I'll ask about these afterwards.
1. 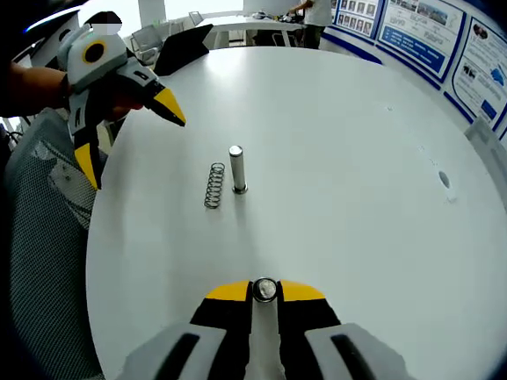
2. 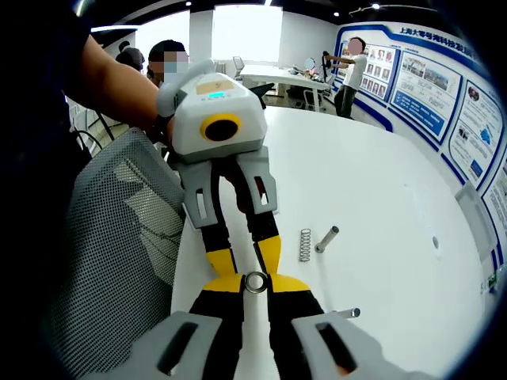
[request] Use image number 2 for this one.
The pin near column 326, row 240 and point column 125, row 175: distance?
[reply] 29.4 cm or so.
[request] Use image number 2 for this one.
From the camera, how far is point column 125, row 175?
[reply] Looks like 18.0 cm.
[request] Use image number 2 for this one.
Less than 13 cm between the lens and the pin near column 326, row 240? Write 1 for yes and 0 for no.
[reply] 0
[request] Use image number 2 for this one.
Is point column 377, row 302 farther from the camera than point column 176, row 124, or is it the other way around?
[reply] Point column 377, row 302 is further away.
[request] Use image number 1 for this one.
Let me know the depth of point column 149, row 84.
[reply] Point column 149, row 84 sits about 15.3 cm away.
